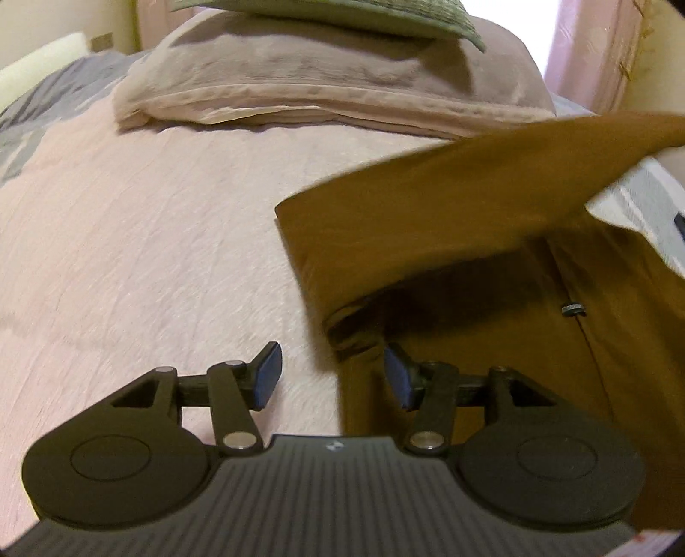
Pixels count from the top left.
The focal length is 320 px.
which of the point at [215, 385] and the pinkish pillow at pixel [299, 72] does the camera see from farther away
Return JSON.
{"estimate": "pinkish pillow at pixel [299, 72]"}

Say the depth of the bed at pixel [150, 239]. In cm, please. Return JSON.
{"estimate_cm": 23.6}

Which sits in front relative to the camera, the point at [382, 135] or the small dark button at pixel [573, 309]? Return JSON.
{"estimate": "small dark button at pixel [573, 309]"}

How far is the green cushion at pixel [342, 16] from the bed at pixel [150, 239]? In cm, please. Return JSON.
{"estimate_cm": 36.8}

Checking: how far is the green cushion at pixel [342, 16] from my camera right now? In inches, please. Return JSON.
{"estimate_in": 12.8}

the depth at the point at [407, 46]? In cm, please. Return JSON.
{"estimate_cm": 34.8}

